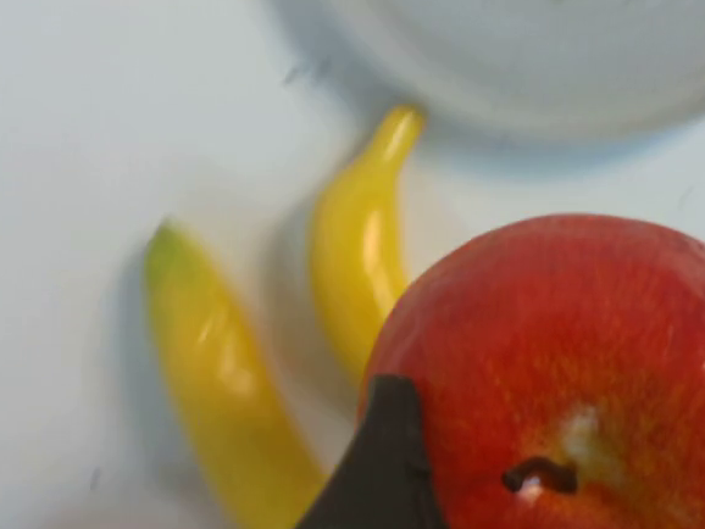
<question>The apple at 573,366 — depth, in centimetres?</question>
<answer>10</answer>
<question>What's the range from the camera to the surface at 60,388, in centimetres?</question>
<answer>29</answer>
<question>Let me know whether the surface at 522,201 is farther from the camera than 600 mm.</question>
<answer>No</answer>
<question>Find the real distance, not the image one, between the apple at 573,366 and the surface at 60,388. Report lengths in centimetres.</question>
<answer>24</answer>
